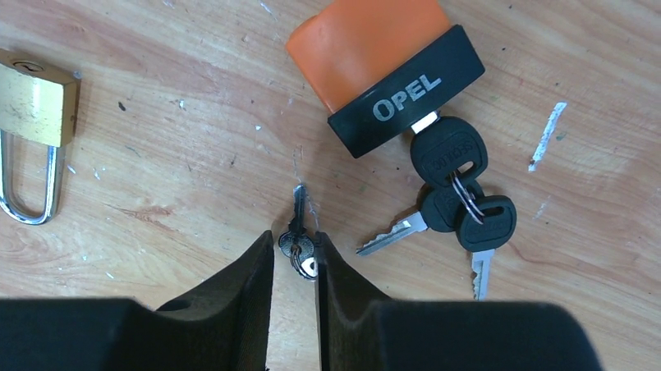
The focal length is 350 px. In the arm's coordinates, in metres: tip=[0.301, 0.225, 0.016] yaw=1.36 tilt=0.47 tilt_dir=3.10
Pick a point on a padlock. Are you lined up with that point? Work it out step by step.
Padlock: at (26, 88)
Spot straight below the gripper: (295, 240)
Offset right in the picture ≈ -0.089 m
Offset up in the picture ≈ 0.064 m
Picture right, in the arm's axes = (cos(yaw), sin(yaw)) = (cos(1.36), sin(1.36)) = (0.209, 0.978)
Picture up, in the arm's axes = (-sin(yaw), cos(yaw)) = (-0.978, 0.209)
Move = offset right × picture right + offset up × picture up = -0.089 × (0.209, 0.978) + 0.064 × (-0.978, 0.209) = (-0.081, -0.074) m
Target = tip + move = (0.301, 0.225) + (-0.081, -0.074) = (0.220, 0.151) m
Length of the move = √((-0.081)² + (-0.074)²) = 0.110 m
Lined up (within 0.02 m)? 0.110 ≥ 0.02, so no
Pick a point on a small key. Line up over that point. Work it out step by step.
Small key: at (434, 217)
Spot straight below the gripper: (295, 240)
Offset right in the picture ≈ 0.055 m
Offset up in the picture ≈ 0.015 m
Picture right, in the arm's axes = (cos(yaw), sin(yaw)) = (cos(1.36), sin(1.36)) = (0.209, 0.978)
Picture up, in the arm's axes = (-sin(yaw), cos(yaw)) = (-0.978, 0.209)
Move = offset right × picture right + offset up × picture up = 0.055 × (0.209, 0.978) + 0.015 × (-0.978, 0.209) = (-0.003, 0.057) m
Target = tip + move = (0.301, 0.225) + (-0.003, 0.057) = (0.298, 0.282) m
Length of the move = √((-0.003)² + 0.057²) = 0.057 m
Lined up before the move (within 0.02 m)? 0.057 ≥ 0.02, so no
